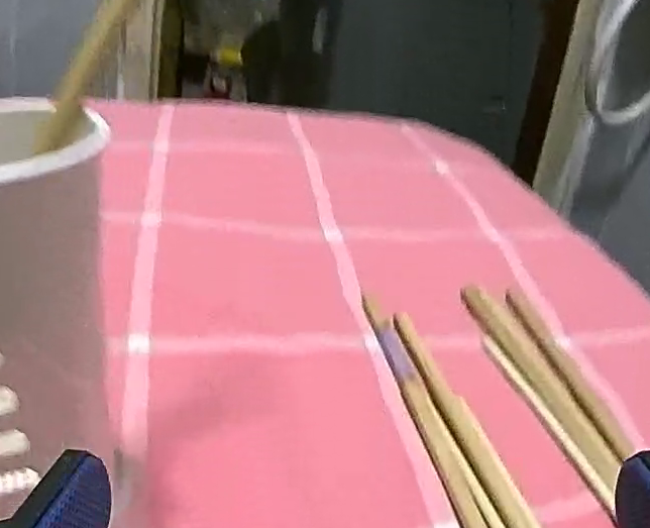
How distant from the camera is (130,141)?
42.4 centimetres

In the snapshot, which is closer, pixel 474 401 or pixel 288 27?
pixel 474 401

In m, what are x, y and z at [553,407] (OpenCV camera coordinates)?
(0.099, 0.062, 0.251)

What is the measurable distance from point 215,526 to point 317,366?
93 millimetres

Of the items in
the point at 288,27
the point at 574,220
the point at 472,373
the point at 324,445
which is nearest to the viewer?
the point at 324,445

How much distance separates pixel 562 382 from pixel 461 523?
0.10m

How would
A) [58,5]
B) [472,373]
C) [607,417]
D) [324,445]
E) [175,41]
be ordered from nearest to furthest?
[324,445], [607,417], [472,373], [58,5], [175,41]

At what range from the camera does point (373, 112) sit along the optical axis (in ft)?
4.20

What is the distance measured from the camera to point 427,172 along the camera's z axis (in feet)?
1.50

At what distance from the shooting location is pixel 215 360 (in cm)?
25.5

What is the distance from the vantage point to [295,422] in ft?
0.76

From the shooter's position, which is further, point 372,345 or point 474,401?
point 372,345

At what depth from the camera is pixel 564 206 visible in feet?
3.46

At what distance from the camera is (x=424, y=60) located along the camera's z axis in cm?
125.2

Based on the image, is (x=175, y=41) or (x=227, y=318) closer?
(x=227, y=318)

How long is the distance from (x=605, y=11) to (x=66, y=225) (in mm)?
980

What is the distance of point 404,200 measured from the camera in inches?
16.25

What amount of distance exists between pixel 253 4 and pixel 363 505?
6.456 ft

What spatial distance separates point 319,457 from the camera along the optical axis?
0.22 m

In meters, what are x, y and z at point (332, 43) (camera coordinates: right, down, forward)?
(0.012, -0.445, 1.202)

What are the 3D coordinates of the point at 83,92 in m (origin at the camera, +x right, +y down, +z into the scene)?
(-0.056, -0.040, 0.133)

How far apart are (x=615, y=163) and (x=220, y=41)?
1.41 metres

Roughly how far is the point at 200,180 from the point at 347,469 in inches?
9.16
